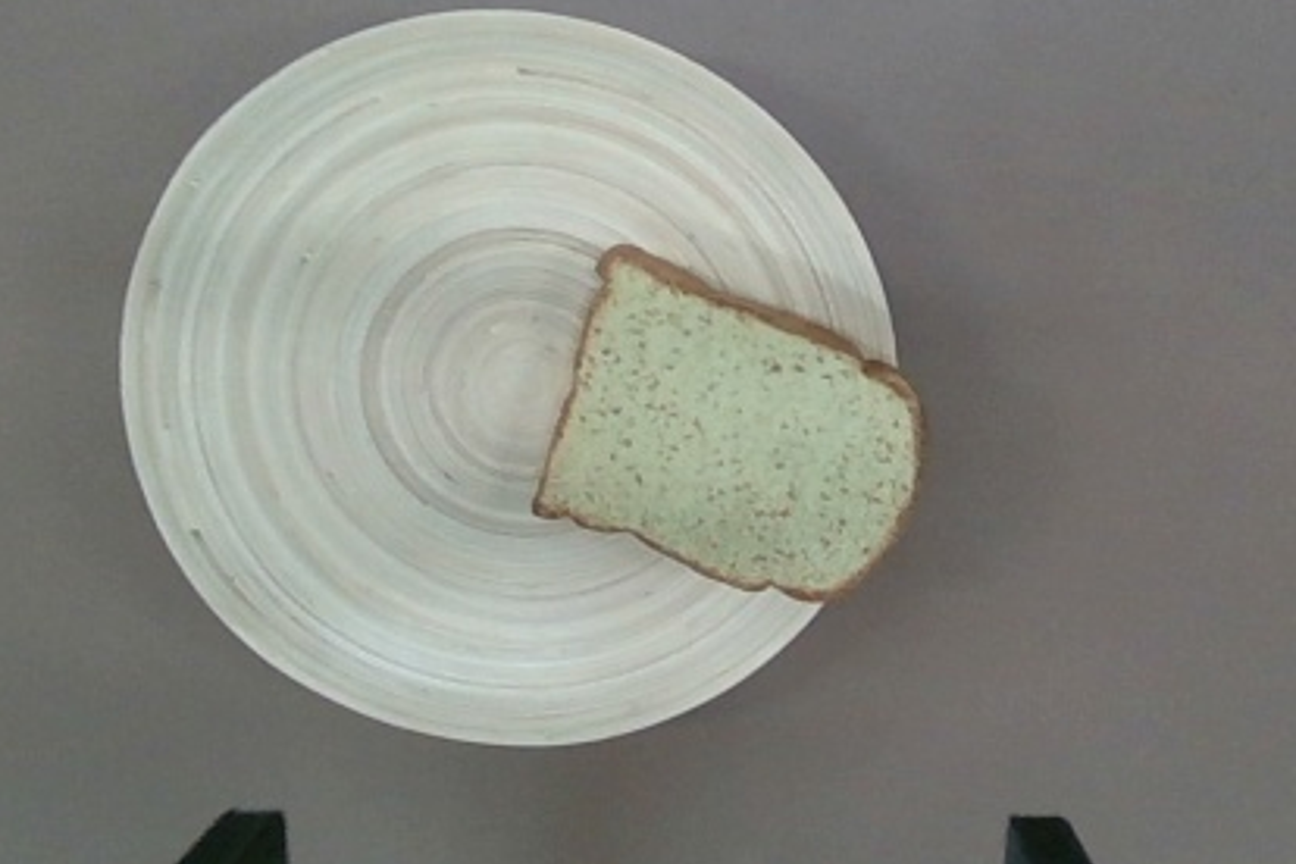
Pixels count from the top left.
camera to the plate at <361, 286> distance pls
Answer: Looks like 47.8 centimetres.
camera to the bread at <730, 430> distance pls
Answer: Looks like 47.0 centimetres.
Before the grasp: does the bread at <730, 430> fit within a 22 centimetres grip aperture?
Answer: yes
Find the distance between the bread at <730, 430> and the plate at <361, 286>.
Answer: They're about 15.6 centimetres apart.
